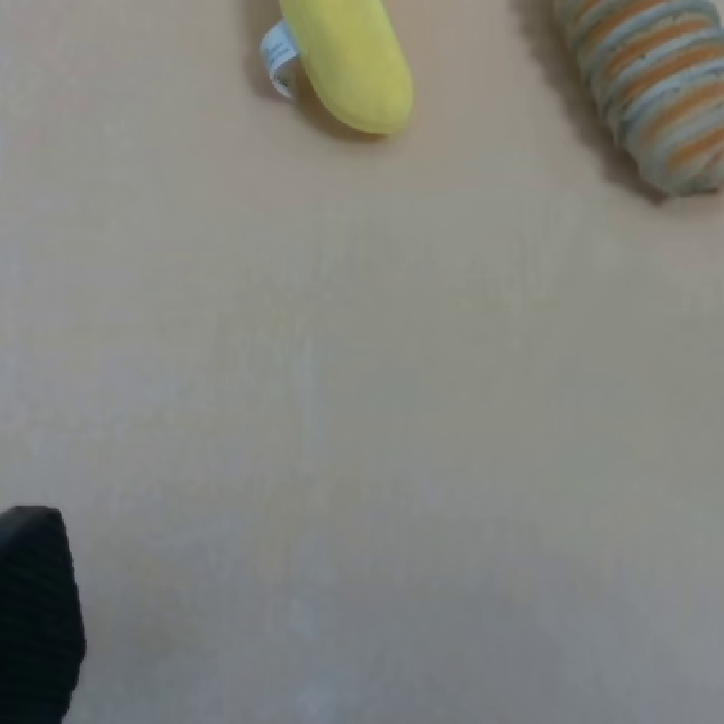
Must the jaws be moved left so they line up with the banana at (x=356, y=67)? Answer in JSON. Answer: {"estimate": true}
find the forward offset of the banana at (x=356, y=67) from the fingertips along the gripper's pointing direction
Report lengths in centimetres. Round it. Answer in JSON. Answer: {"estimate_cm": 33}
